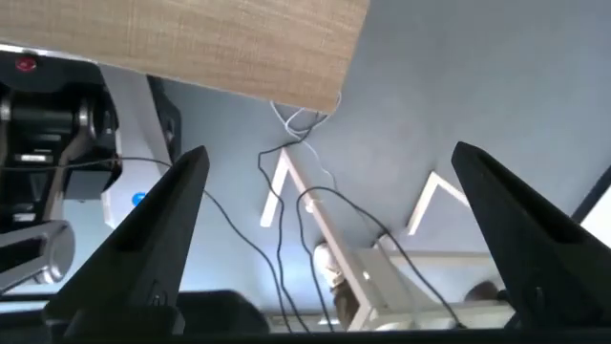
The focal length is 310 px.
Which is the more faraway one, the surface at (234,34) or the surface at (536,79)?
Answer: The surface at (536,79).
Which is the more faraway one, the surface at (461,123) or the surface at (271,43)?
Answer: The surface at (461,123).
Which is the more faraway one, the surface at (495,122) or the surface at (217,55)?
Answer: The surface at (495,122).
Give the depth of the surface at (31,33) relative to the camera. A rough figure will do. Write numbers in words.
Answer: Twenty-three centimetres.
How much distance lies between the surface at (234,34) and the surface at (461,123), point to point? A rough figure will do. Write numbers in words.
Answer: One hundred thirty-four centimetres.
